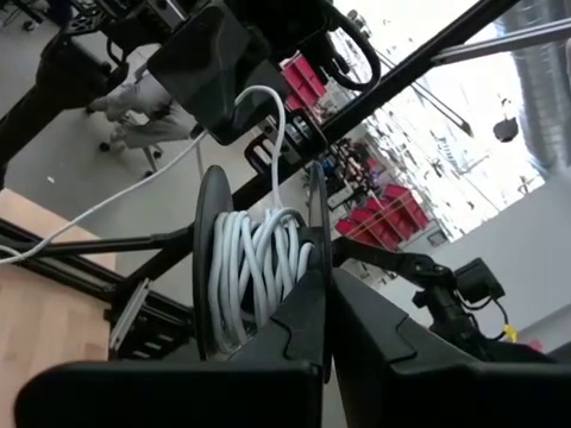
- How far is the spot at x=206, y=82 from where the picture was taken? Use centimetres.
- About 20.7 centimetres from the camera.
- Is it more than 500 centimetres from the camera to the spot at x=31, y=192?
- no
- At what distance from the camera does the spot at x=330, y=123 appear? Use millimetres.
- Around 692 millimetres.
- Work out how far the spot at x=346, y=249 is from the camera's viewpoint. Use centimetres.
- About 84.9 centimetres from the camera.
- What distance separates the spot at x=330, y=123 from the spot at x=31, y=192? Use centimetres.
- I'd say 201.6 centimetres.
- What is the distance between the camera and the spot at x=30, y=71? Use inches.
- Close to 102.1 inches.
